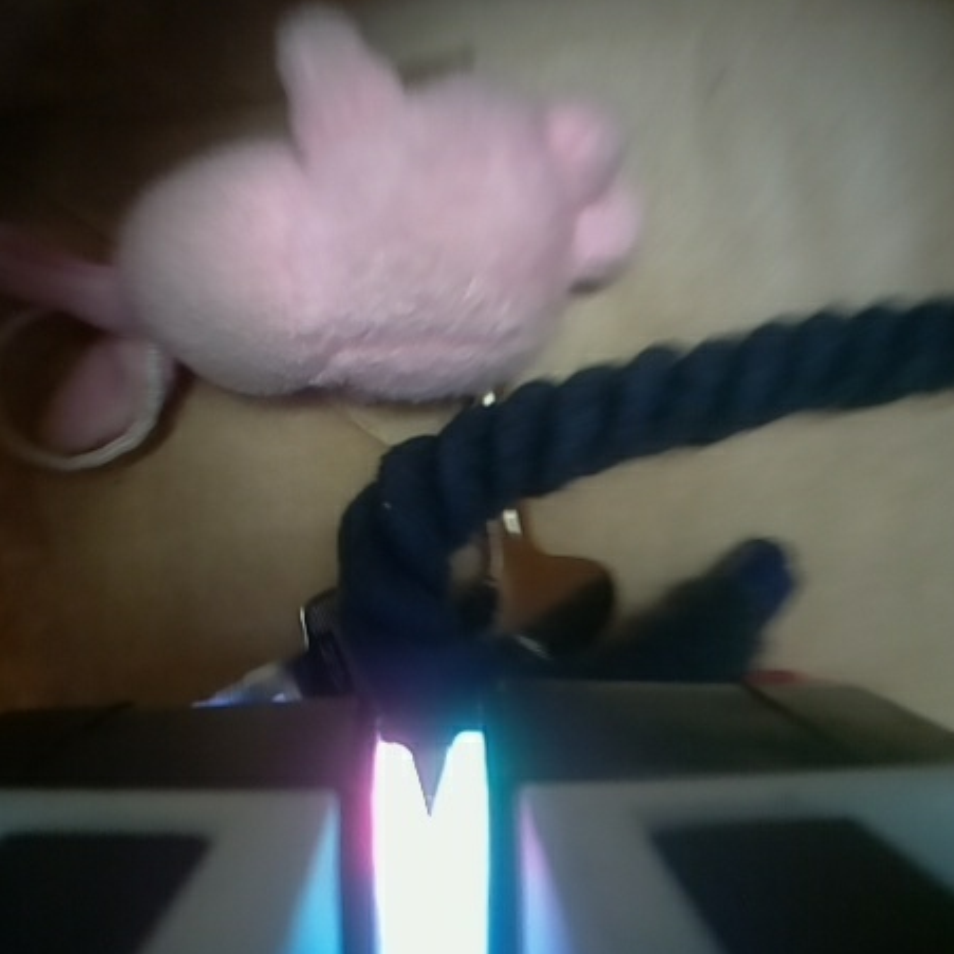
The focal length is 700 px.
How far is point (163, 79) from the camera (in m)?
0.115
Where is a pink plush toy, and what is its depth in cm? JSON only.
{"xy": [386, 254], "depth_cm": 8.9}
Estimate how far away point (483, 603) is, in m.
0.129
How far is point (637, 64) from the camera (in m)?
0.114
